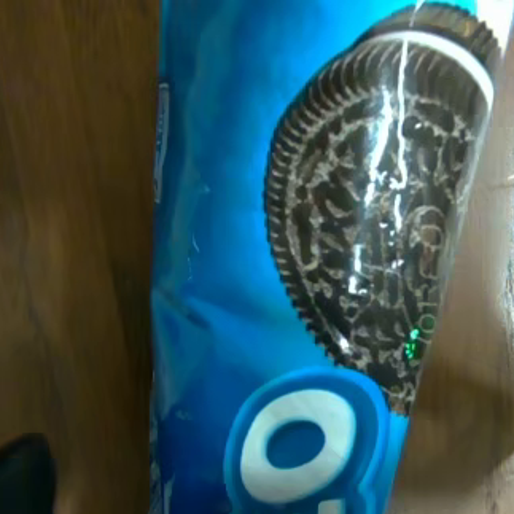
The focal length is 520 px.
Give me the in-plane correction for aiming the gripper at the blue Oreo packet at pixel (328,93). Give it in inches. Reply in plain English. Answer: Correction is 0.1 in right and 2.6 in up.
